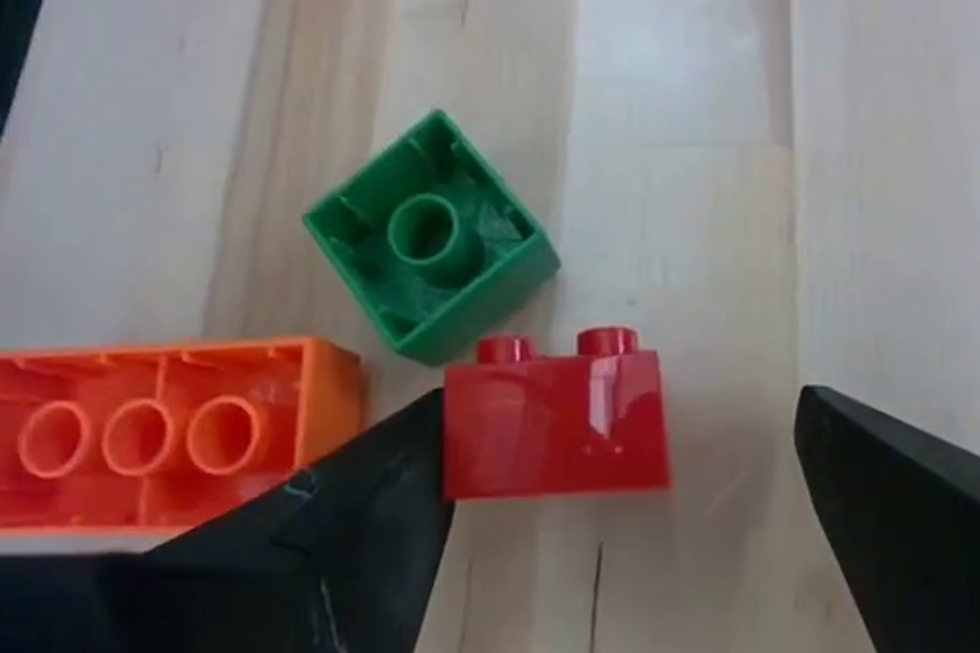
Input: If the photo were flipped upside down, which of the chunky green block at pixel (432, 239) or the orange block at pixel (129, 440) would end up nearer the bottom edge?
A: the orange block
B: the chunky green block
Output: B
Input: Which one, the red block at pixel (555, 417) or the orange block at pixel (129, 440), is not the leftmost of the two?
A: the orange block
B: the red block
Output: B
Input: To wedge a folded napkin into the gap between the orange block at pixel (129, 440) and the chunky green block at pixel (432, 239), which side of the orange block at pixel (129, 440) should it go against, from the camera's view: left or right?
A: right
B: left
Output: A
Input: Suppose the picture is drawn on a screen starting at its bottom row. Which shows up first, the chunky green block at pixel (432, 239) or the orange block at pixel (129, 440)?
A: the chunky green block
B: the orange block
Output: B
